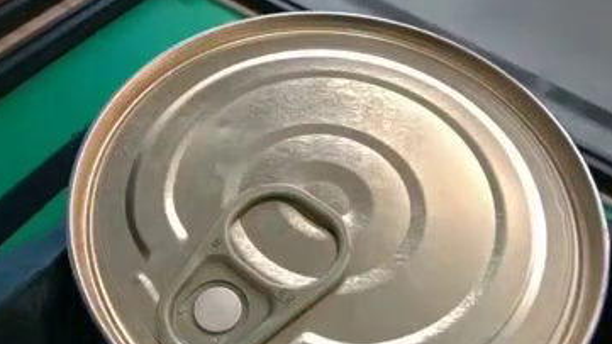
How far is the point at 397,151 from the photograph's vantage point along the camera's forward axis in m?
0.097

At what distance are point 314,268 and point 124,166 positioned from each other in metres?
0.036

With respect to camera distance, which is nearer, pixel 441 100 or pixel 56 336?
pixel 56 336

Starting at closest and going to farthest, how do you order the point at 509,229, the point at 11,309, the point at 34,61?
the point at 11,309, the point at 509,229, the point at 34,61

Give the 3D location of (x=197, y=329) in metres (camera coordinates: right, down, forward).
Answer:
(-0.016, 0.022, 0.079)

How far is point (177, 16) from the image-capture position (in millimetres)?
471

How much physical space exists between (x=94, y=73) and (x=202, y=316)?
1.284 feet

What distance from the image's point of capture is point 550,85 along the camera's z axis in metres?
1.727

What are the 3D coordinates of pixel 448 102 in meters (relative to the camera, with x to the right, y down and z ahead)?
(0.026, -0.013, 0.102)

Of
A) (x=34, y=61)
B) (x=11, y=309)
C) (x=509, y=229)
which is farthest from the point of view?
(x=34, y=61)

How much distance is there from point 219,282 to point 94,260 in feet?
0.063

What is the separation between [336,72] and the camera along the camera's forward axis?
0.105 meters

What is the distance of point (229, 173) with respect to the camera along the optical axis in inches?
3.66

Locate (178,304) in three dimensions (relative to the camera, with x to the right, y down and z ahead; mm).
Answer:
(-19, 19, 81)

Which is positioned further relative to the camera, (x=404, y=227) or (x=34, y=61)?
(x=34, y=61)

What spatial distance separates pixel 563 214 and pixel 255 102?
0.182 ft

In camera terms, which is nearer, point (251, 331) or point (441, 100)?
point (251, 331)

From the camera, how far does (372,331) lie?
0.268 feet

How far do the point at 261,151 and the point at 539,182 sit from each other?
47 millimetres

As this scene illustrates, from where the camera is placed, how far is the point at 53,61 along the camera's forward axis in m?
0.430

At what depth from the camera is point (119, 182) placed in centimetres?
9.0

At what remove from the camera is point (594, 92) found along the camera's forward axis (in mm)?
1729
